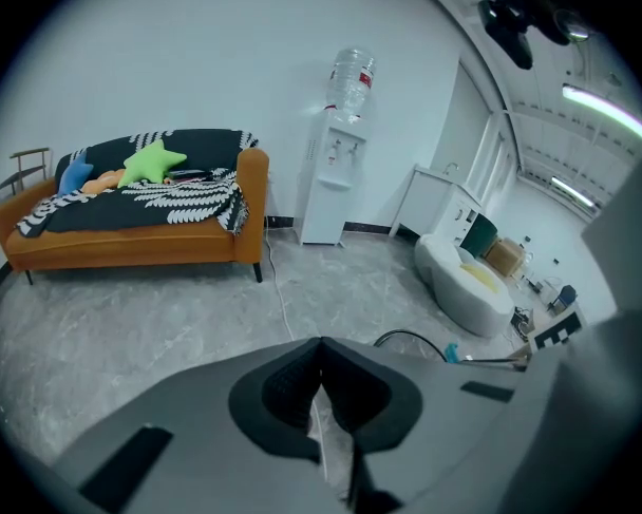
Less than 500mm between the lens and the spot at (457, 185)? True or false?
False
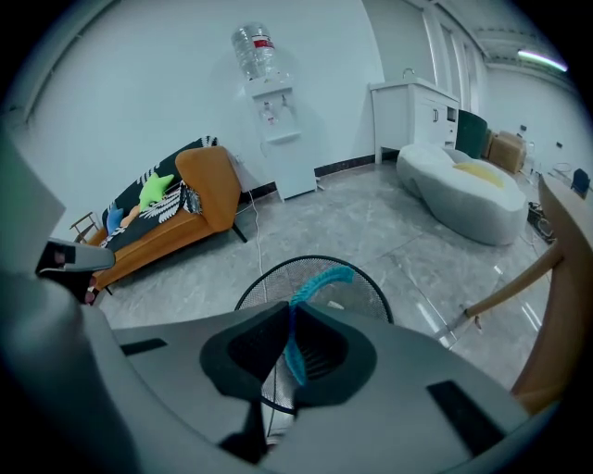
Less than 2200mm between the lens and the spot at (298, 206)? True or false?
True
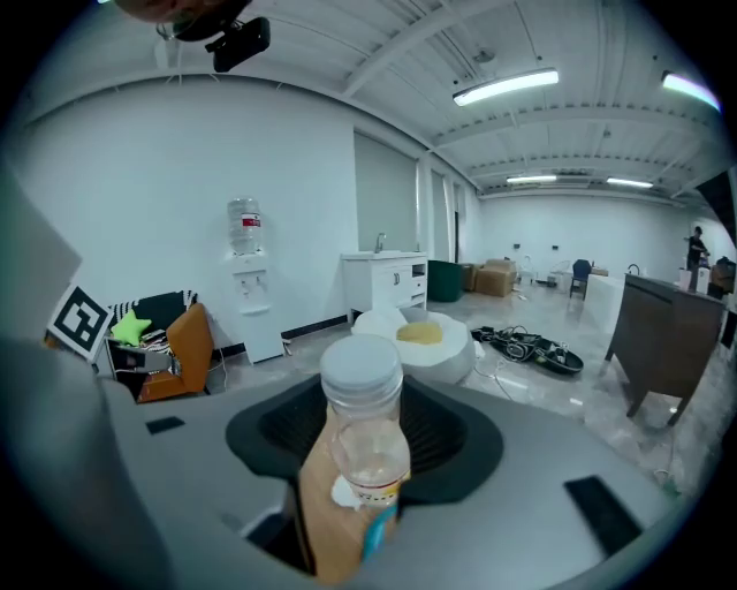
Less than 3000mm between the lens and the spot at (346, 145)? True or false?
True
